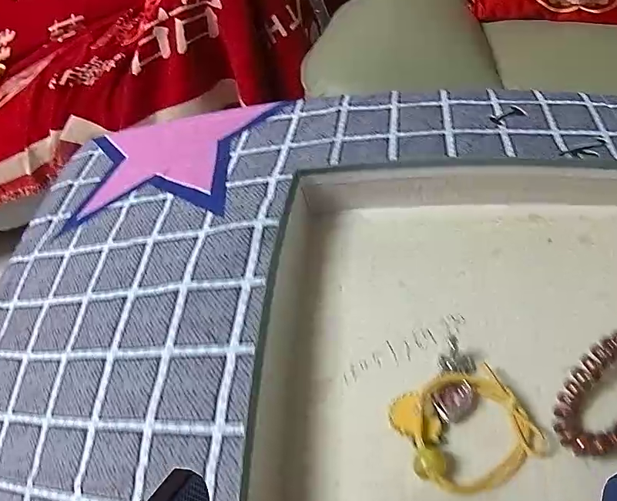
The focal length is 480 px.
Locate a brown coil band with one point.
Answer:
[604, 405]

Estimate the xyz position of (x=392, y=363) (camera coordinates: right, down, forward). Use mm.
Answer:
(38, 51, 210)

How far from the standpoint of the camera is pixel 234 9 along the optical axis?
2.206 ft

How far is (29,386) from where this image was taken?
10.16 inches

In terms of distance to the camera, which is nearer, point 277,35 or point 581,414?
point 581,414

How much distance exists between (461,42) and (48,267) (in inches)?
22.27

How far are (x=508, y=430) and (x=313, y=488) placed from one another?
86 millimetres

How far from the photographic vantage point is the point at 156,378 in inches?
9.40

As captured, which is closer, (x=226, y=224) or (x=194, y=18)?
(x=226, y=224)

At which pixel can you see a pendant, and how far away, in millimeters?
(455,399), 185 millimeters

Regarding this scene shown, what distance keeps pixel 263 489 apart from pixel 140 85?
2.561 feet

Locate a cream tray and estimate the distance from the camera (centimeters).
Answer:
(276,351), 20.9 centimeters

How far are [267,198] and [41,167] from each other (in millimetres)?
848

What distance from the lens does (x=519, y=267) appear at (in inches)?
9.06

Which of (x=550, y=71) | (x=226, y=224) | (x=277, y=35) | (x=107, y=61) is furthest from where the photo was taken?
(x=107, y=61)

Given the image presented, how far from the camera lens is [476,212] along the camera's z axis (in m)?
0.262

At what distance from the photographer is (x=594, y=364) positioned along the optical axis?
166 millimetres

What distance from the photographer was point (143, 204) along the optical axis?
1.132 ft

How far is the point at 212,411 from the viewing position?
219 mm

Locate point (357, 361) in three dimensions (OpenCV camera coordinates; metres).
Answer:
(0.022, 0.051, 0.215)
